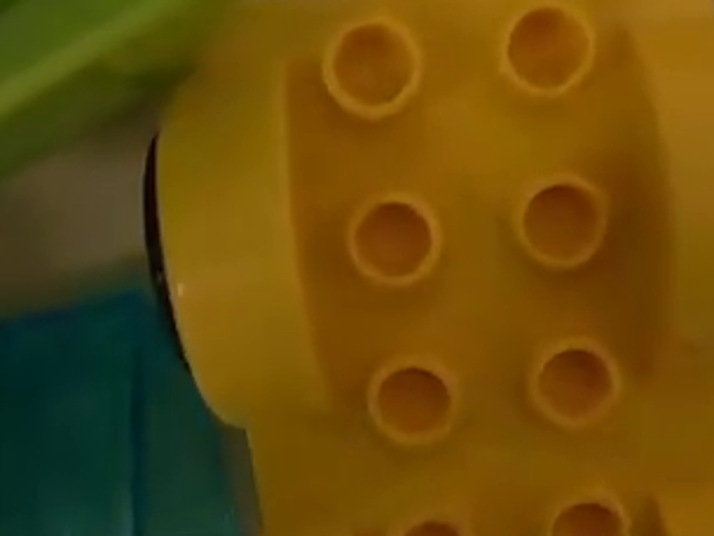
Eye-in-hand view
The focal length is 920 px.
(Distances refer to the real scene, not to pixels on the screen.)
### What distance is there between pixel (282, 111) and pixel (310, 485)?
The distance is about 1.4 in.

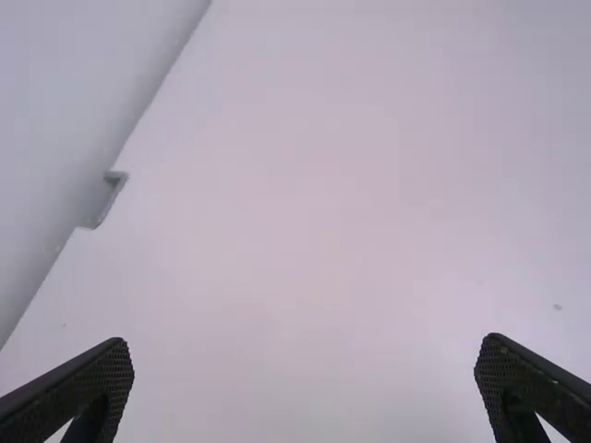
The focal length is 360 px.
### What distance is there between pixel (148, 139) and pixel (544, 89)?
The distance is about 14.5 in.

